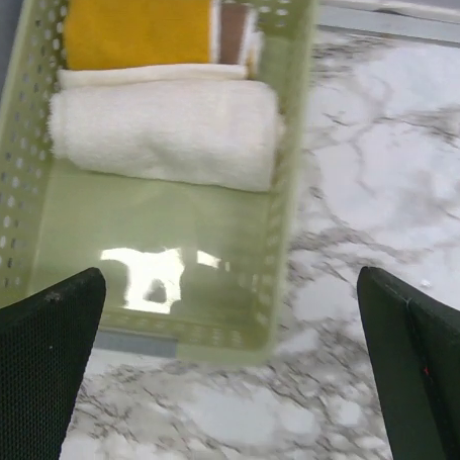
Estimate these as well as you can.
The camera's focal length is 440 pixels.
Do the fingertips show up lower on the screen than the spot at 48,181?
yes
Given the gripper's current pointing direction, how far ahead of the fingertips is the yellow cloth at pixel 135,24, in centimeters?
24.2 cm
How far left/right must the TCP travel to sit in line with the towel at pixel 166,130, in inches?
left 2.1 in
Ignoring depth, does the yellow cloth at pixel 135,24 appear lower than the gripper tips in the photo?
no
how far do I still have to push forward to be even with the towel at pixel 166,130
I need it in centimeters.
17.7 cm
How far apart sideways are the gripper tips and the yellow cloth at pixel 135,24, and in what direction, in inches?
left 3.0 in
